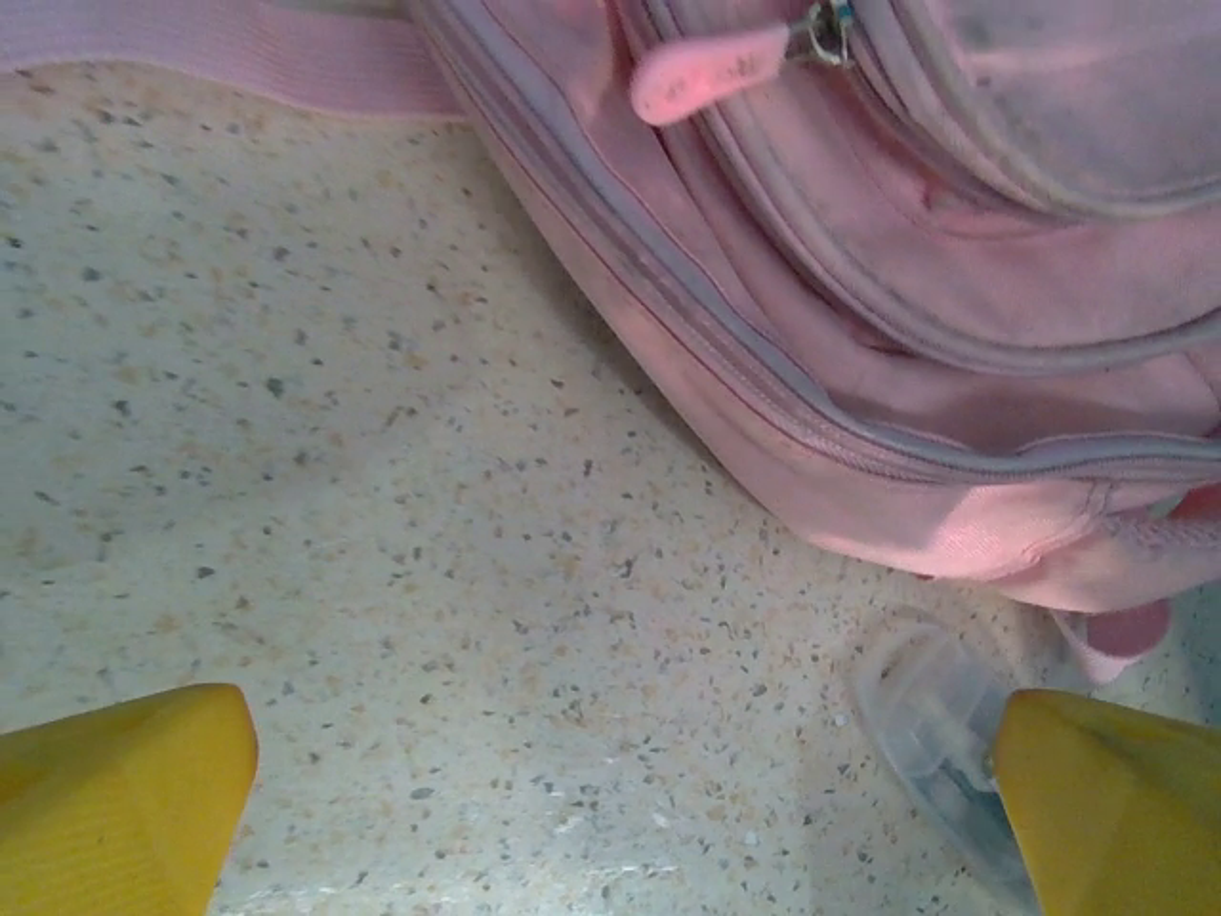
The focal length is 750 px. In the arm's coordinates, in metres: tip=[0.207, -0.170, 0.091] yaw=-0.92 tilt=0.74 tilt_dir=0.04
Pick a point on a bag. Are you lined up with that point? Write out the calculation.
Bag: at (912, 271)
Where the gripper would land if lowered vertically: (452, 647)
Gap right in the image ≈ 0.077 m
Gap up in the image ≈ 0.078 m
Image right, in the arm's axes = (cos(yaw), sin(yaw)) = (cos(-0.92), sin(-0.92)) = (0.606, -0.796)
Image up, in the arm's axes = (-sin(yaw), cos(yaw)) = (0.796, 0.606)
Move = gap right × image right + gap up × image up = 0.077 × (0.606, -0.796) + 0.078 × (0.796, 0.606) = (0.109, -0.014) m
New position = tip + move = (0.207, -0.170) + (0.109, -0.014) = (0.316, -0.184) m
Distance to move = √(0.109² + (-0.014)²) = 0.110 m
Lined up (within 0.02 m)? 0.110 ≥ 0.02, so no
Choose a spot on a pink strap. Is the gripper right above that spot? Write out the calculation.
Pink strap: at (325, 62)
Where the gripper would land if lowered vertically: (452, 647)
Gap right in the image ≈ -0.033 m
Gap up in the image ≈ 0.130 m
Image right, in the arm's axes = (cos(yaw), sin(yaw)) = (cos(-0.92), sin(-0.92)) = (0.606, -0.796)
Image up, in the arm's axes = (-sin(yaw), cos(yaw)) = (0.796, 0.606)
Move = gap right × image right + gap up × image up = -0.033 × (0.606, -0.796) + 0.130 × (0.796, 0.606) = (0.083, 0.105) m
New position = tip + move = (0.207, -0.170) + (0.083, 0.105) = (0.290, -0.065) m
Distance to move = √(0.083² + 0.105²) = 0.134 m
Lined up (within 0.02 m)? 0.134 ≥ 0.02, so no
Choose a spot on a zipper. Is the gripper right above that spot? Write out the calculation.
Zipper: at (540, 134)
Where the gripper would land if lowered vertically: (452, 647)
Gap right in the image ≈ 0.002 m
Gap up in the image ≈ 0.097 m
Image right, in the arm's axes = (cos(yaw), sin(yaw)) = (cos(-0.92), sin(-0.92)) = (0.606, -0.796)
Image up, in the arm's axes = (-sin(yaw), cos(yaw)) = (0.796, 0.606)
Move = gap right × image right + gap up × image up = 0.002 × (0.606, -0.796) + 0.097 × (0.796, 0.606) = (0.078, 0.057) m
New position = tip + move = (0.207, -0.170) + (0.078, 0.057) = (0.285, -0.113) m
Distance to move = √(0.078² + 0.057²) = 0.097 m
Lined up (within 0.02 m)? 0.097 ≥ 0.02, so no
